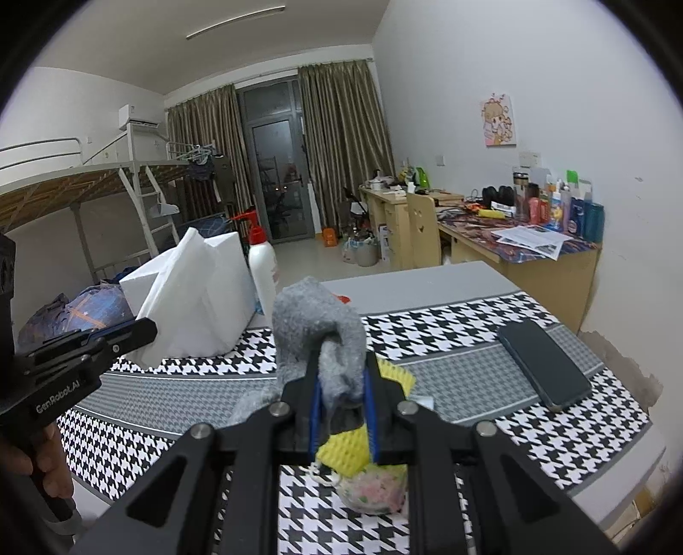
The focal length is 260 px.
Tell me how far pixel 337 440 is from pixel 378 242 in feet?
8.44

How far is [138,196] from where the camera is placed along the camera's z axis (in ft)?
4.72

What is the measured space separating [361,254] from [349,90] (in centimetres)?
257.3

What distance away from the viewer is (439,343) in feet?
1.14

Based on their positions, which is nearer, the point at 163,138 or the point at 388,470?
the point at 388,470

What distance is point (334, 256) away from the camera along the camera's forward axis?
10.232 feet

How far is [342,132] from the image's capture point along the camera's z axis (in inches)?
129.17

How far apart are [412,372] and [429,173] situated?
245.8cm

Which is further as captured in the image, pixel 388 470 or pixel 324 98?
pixel 324 98

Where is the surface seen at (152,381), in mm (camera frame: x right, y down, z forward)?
(-314, 149, 333)

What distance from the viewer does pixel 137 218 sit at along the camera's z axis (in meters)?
2.48

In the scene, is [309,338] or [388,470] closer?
[309,338]

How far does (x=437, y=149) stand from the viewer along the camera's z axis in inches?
76.98

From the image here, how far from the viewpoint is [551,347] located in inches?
10.43

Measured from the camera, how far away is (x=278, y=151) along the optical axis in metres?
3.49

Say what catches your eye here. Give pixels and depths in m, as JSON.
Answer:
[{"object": "dark phone", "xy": [544, 363], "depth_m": 0.245}, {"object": "grey sock", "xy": [318, 328], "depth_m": 0.120}]

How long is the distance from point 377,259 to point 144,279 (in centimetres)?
248.4

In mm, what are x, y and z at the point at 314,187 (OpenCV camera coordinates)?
(-392, -1509, 3583)
